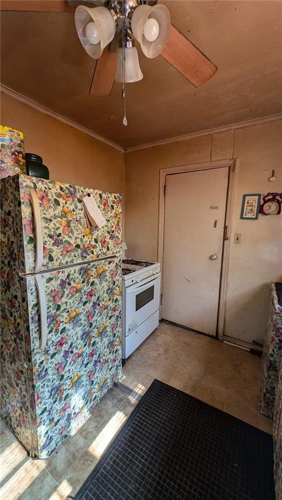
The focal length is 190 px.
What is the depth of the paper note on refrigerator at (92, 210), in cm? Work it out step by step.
Opposite edges: (84, 196), (101, 227)
Real size ≈ 22.3 cm
Size in the image = √((101 - 84)² + (227 - 196)²) = 35 px
Depth = focal length · real size / size in the image = 190 · 22.3 / 35 = 121.1 cm
